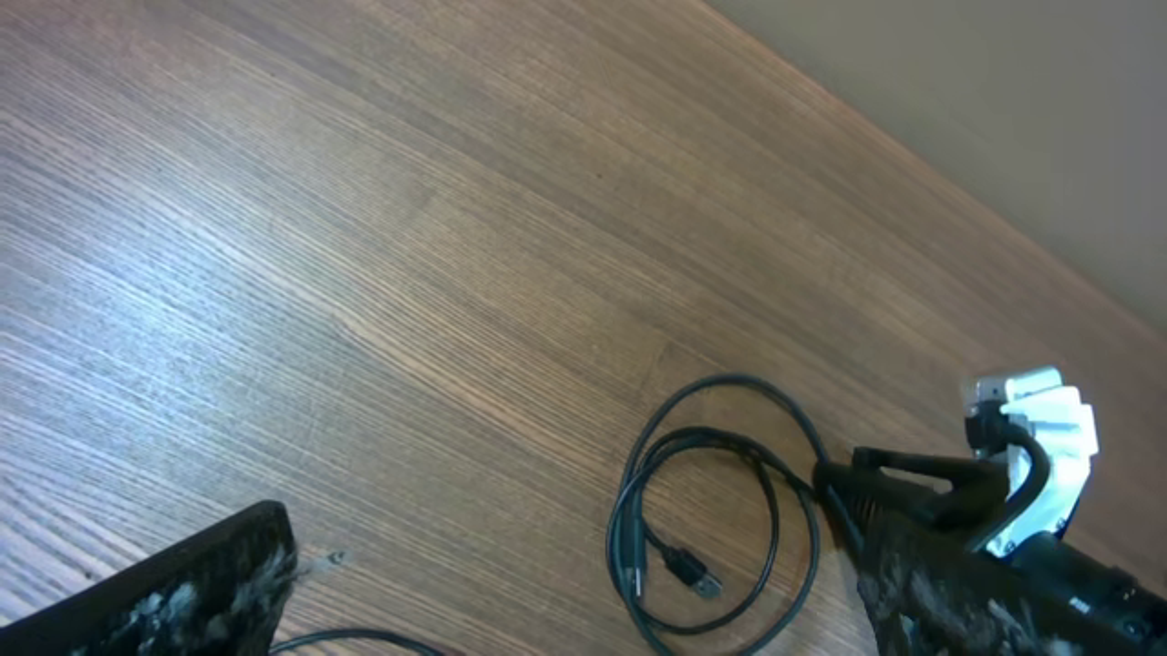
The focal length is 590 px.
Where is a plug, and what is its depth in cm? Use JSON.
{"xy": [682, 563], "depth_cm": 31.8}
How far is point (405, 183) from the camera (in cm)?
33.9
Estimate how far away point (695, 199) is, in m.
0.404
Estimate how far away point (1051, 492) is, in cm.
27.6
